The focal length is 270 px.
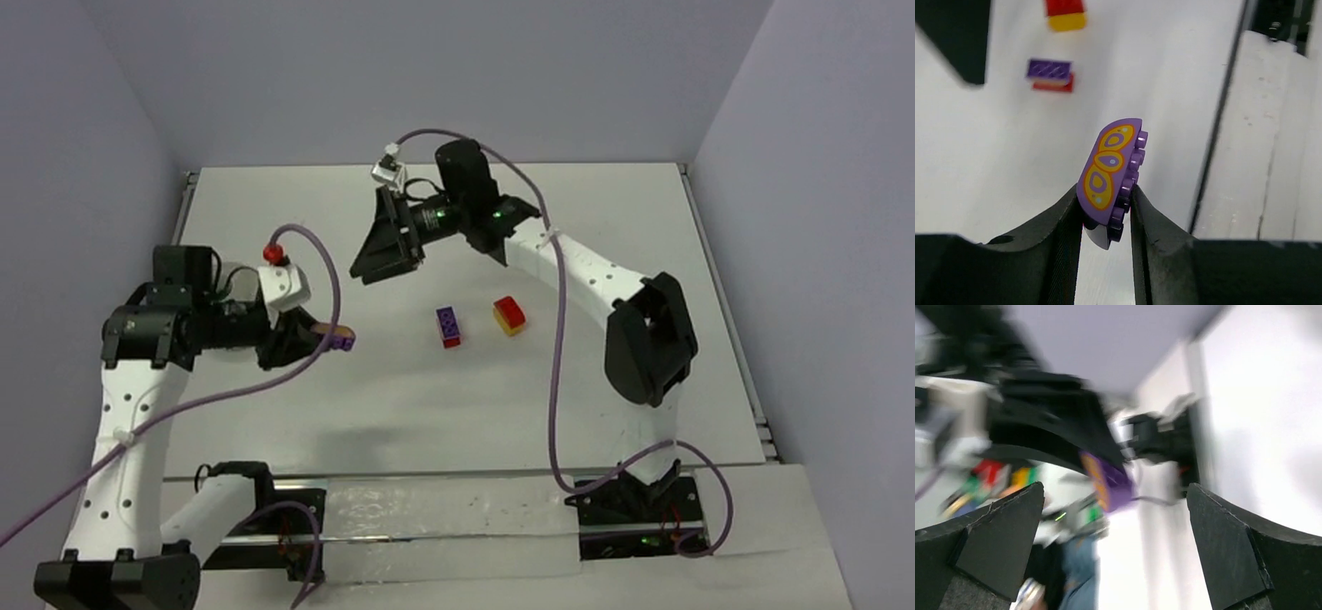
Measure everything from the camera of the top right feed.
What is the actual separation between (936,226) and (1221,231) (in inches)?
15.77

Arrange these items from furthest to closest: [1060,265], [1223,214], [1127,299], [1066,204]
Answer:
[1223,214], [1127,299], [1066,204], [1060,265]

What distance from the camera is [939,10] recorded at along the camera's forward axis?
0.541 feet

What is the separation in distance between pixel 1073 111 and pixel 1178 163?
0.590ft

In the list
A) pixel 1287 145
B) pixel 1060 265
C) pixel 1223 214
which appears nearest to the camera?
pixel 1060 265

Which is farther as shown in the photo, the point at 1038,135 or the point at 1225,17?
the point at 1225,17

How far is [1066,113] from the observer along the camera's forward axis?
0.422 m

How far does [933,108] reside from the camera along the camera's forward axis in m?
0.413

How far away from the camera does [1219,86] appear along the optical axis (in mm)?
447

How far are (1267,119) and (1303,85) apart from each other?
0.106m

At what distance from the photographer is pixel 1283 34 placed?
0.469m

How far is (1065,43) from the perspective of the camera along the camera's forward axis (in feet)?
1.481

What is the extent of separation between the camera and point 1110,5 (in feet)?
1.552

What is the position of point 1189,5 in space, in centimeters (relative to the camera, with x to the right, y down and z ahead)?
(12.5, -25.9, 48.1)

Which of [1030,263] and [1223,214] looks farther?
[1223,214]

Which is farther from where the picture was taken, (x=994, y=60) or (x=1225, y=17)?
(x=1225, y=17)

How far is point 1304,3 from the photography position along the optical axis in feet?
1.604

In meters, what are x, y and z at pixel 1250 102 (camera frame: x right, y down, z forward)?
(0.211, -0.081, 0.437)

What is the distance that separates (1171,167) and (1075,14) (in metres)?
0.284

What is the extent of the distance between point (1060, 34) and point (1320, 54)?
0.459m

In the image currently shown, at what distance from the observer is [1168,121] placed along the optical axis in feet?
1.403

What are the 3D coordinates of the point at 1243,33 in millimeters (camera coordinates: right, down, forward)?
(215, -205, 469)

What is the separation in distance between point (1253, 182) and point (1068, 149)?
282mm
